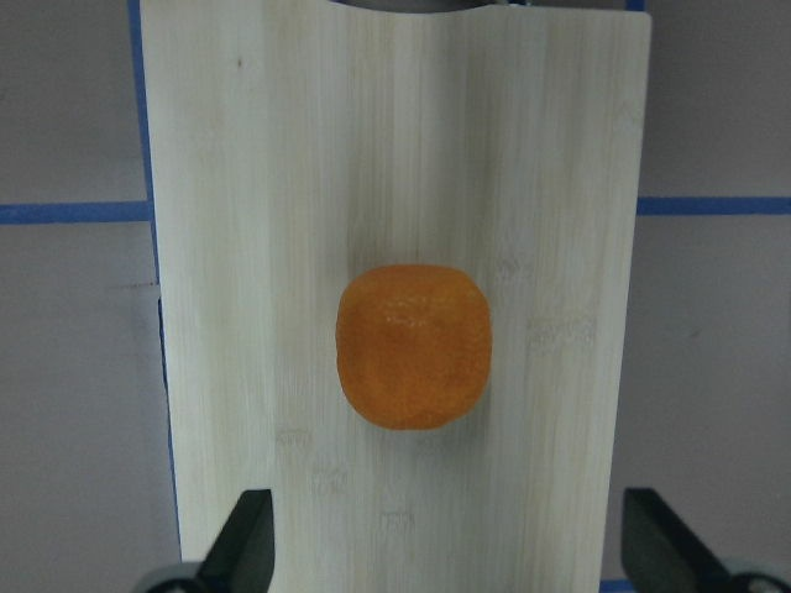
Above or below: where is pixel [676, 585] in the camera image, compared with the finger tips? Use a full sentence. Pixel [676, 585] appears below the finger tips in the camera image.
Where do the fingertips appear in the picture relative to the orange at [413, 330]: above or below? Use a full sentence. In the picture, the fingertips are below the orange at [413, 330].
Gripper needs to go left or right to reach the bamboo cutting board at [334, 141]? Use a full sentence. With the gripper as reference, the bamboo cutting board at [334, 141] sits to the left.
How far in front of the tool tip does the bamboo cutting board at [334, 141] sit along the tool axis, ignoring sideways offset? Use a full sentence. For the fingertips to be even with the bamboo cutting board at [334, 141], the arm must advance 0.13 m.
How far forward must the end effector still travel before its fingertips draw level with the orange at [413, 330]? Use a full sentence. The forward offset of the orange at [413, 330] from the gripper's fingertips along the tool axis is 0.07 m.
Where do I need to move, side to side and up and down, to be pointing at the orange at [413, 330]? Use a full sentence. Lining up the fingers on the orange at [413, 330] means moving them 0.01 m left and 0.04 m up.
